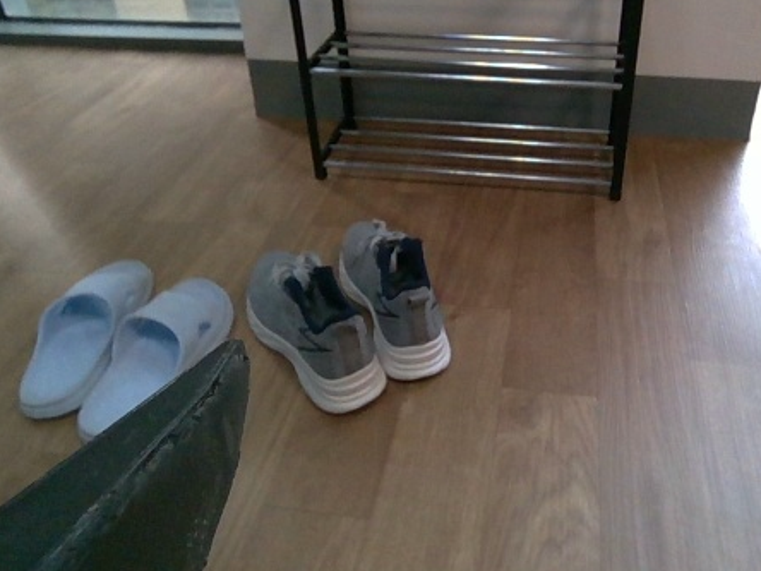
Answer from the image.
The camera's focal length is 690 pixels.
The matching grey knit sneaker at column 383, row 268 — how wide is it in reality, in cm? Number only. 7.5
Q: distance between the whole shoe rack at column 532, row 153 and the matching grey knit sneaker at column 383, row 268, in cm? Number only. 50.1
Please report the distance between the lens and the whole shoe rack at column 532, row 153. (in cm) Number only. 116.2
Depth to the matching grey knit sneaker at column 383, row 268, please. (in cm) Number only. 72.8
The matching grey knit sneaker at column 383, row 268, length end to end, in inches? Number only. 7.4
